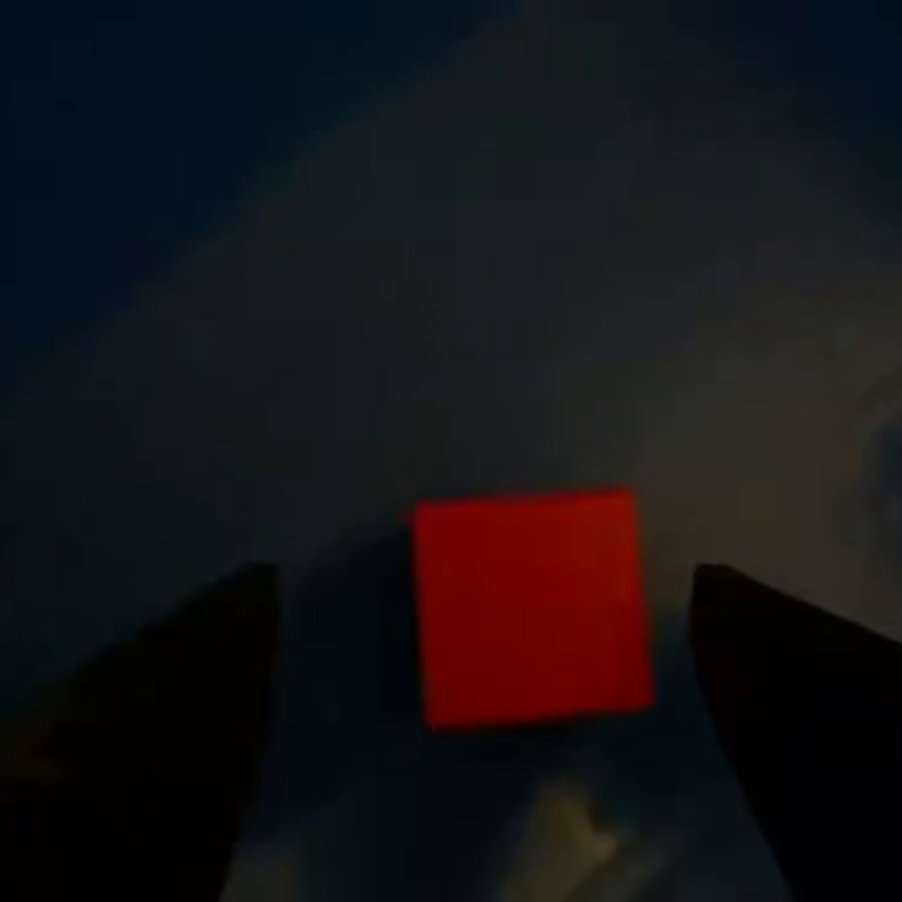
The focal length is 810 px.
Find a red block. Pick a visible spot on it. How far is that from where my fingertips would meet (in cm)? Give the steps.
Where the fingertips would meet: at (497, 600), depth ≈ 11.0 cm
Red block: at (529, 597), depth ≈ 10.2 cm
Ahead = object depth − fingertip depth = 10.2 − 11.0 = -0.8 cm
Right of the fingertips ≈ 0.3 cm
Down from the fingertips ≈ -0.1 cm
Total distance = √(ahead² + right² + down²) = √((-0.8)² + 0.3² + (-0.1)²) = 0.9 cm
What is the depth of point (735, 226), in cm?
14.4
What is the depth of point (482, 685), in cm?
10.1
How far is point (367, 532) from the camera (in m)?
0.14
